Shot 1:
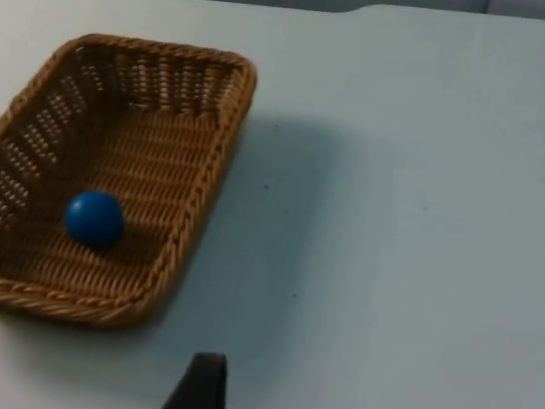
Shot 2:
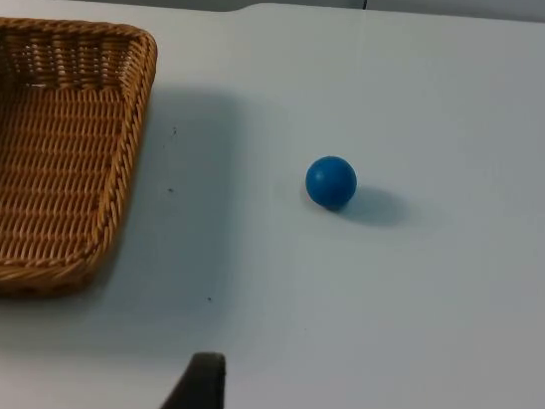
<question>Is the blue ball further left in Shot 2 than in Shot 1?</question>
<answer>No</answer>
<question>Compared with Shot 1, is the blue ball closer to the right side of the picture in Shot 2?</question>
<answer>Yes</answer>
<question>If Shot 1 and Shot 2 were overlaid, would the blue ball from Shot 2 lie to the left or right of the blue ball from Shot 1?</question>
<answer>Right</answer>
